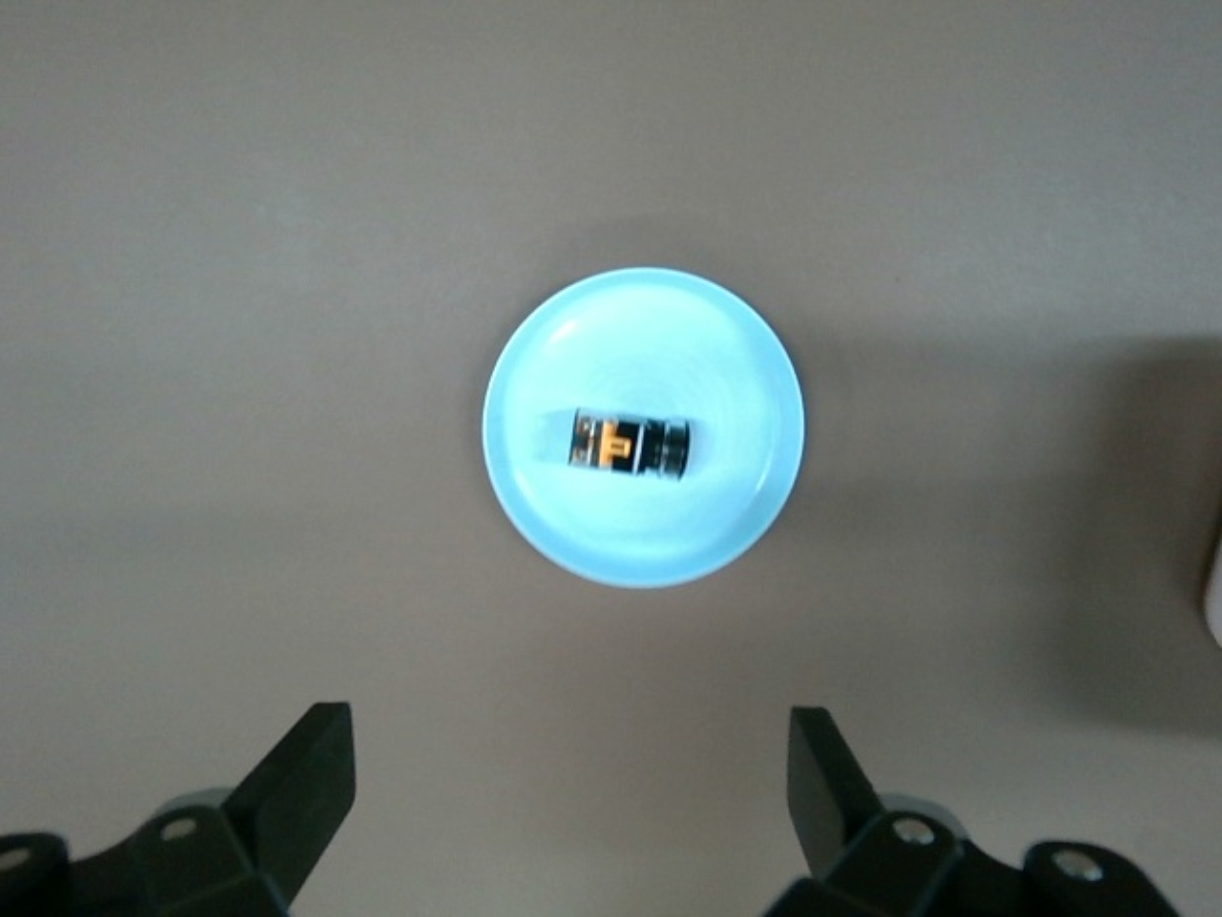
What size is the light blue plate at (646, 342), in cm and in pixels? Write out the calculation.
Real size ≈ 18.4 cm
Edge pixels: (484, 426), (802, 426)
Size in pixels = 802 - 484 = 318 px
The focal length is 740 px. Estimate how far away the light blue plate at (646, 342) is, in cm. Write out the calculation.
Distance from the camera = focal length * real size / size in pixels = 740 * 18.4 / 318 = 42.8 cm
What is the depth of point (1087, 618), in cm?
46.9
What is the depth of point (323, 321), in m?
0.433
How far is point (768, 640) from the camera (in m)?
0.473
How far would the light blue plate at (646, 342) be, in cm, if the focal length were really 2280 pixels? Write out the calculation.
Distance from the camera = focal length * real size / size in pixels = 2280 * 18.4 / 318 = 131.9 cm
